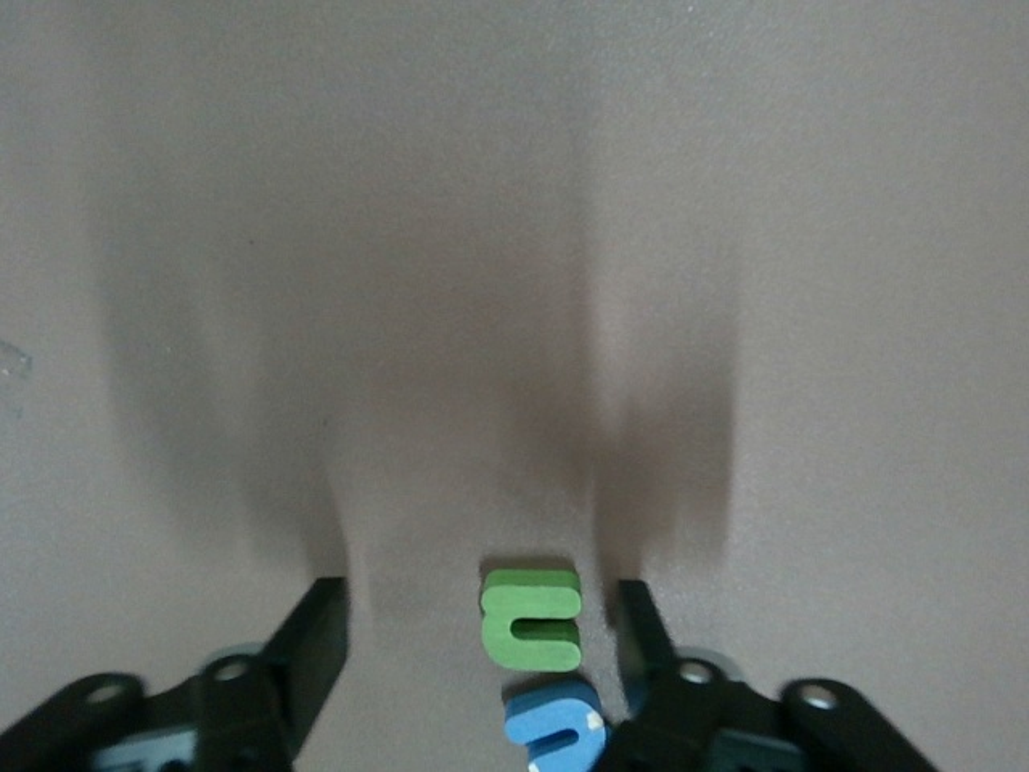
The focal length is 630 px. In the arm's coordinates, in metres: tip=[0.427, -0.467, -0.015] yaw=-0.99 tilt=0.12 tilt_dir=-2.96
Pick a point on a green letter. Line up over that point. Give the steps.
Green letter: pixel (531, 616)
Where the gripper would land: (480, 628)
Error right in the image ≈ 0.014 m
Error up in the image ≈ 0.010 m
Image right, in the arm's axes = (cos(yaw), sin(yaw)) = (cos(-0.99), sin(-0.99)) = (0.549, -0.836)
Image up, in the arm's axes = (-sin(yaw), cos(yaw)) = (0.836, 0.549)
Move = error right × image right + error up × image up = 0.014 × (0.549, -0.836) + 0.010 × (0.836, 0.549) = (0.016, -0.006) m
Target = tip + move = (0.427, -0.467) + (0.016, -0.006) = (0.443, -0.473) m
Length of the move = √(0.016² + (-0.006)²) = 0.017 m
Lined up before the move (within 0.02 m)? 0.017 < 0.02, so yes
